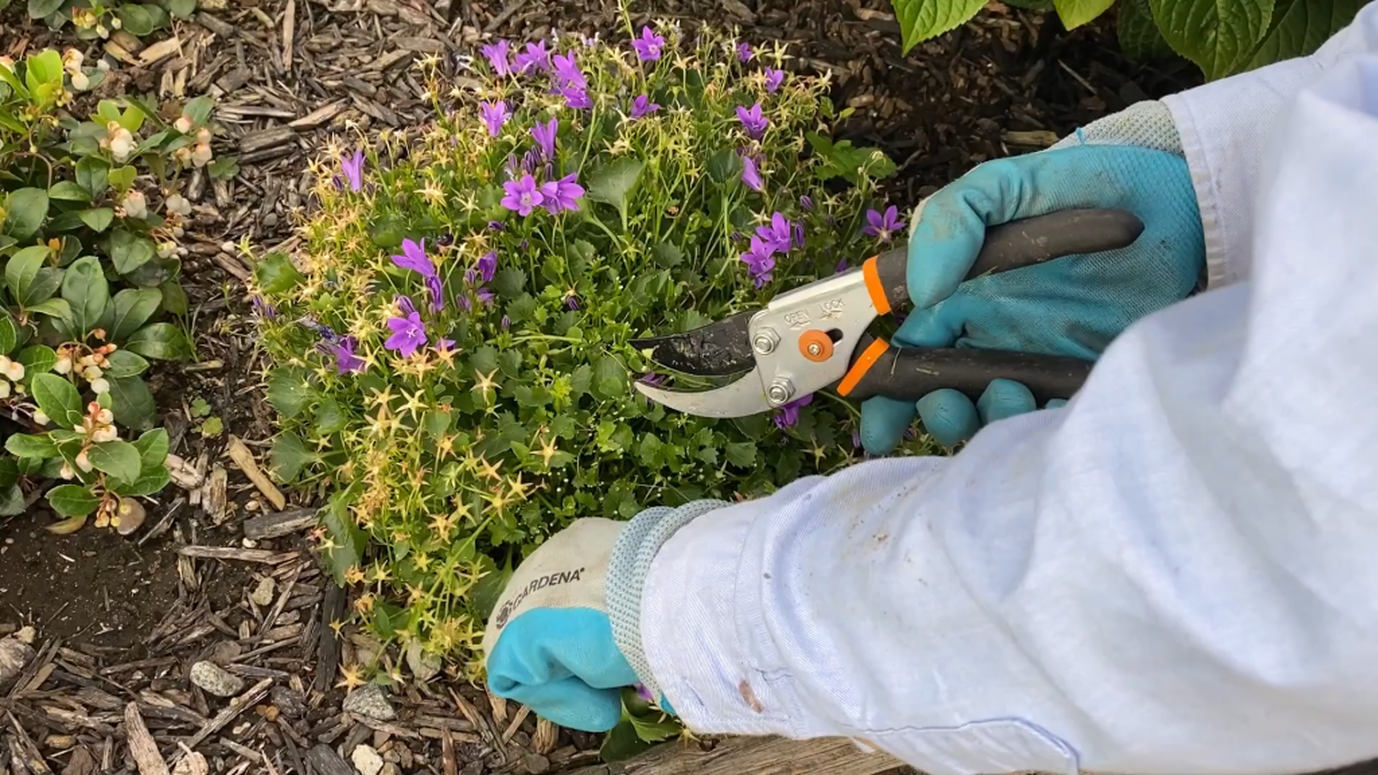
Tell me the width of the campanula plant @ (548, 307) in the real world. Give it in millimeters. 318 millimeters.
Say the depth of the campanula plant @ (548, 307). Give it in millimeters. 678 millimeters.
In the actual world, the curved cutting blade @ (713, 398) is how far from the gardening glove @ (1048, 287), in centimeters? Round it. 15 centimeters.
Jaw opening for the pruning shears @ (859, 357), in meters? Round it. 0.05 meters.
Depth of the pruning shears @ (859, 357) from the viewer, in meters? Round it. 0.57 meters.
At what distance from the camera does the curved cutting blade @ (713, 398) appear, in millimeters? 608 millimeters.
